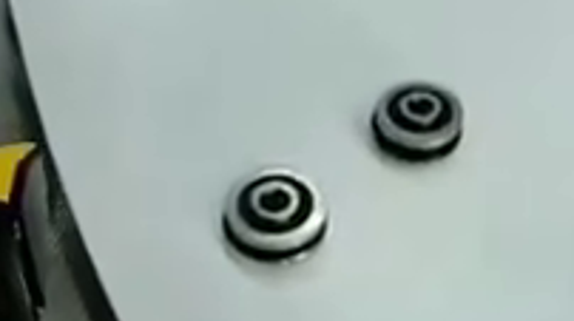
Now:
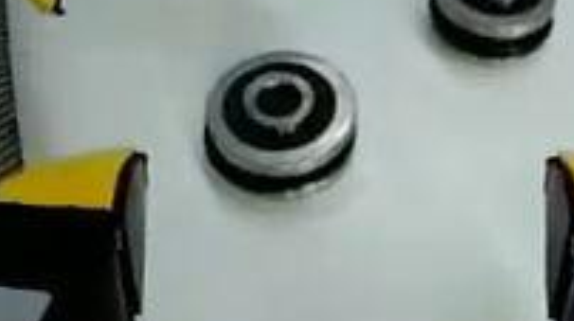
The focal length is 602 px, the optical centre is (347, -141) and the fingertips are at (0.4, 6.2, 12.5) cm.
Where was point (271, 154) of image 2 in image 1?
[271, 236]
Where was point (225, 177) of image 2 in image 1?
[240, 254]
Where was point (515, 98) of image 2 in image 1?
[437, 191]
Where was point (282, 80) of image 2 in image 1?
[276, 187]
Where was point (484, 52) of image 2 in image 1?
[412, 157]
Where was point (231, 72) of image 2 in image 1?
[240, 180]
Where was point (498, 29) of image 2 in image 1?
[422, 143]
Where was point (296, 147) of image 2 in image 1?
[288, 230]
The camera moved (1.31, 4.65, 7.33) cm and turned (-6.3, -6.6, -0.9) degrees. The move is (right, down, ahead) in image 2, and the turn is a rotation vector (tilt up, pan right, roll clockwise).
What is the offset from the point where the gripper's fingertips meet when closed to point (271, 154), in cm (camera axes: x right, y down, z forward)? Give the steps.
Match in image 1: (271, 236)
Lens distortion: too large to triangulate
Depth by eye ≈ 14.0 cm
Right of the camera ≈ -1.9 cm
Down from the camera ≈ 7.5 cm
Offset = (right, down, depth) - fingertips = (-1.9, 7.5, 14.0) - (0.4, 6.2, 12.5) = (-2.3, 1.3, 1.5) cm
Between the fingers? maybe
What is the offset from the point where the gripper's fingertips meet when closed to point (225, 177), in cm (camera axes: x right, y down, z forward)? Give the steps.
Match in image 1: (240, 254)
Lens distortion: too large to triangulate
Depth by eye ≈ 14.6 cm
Right of the camera ≈ -3.3 cm
Down from the camera ≈ 8.7 cm
Offset = (right, down, depth) - fingertips = (-3.3, 8.7, 14.6) - (0.4, 6.2, 12.5) = (-3.7, 2.5, 2.1) cm
Between the fingers? no
